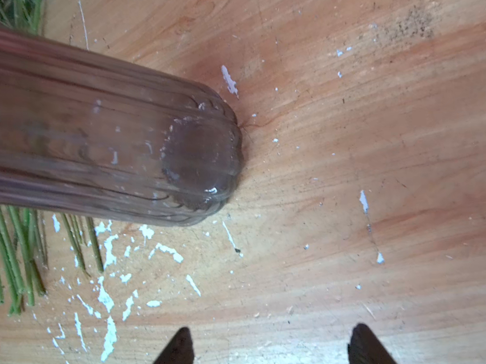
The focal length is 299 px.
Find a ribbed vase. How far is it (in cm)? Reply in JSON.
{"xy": [42, 128], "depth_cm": 12.2}
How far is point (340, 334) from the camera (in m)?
0.19
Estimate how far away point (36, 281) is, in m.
0.33
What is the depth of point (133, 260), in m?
0.27
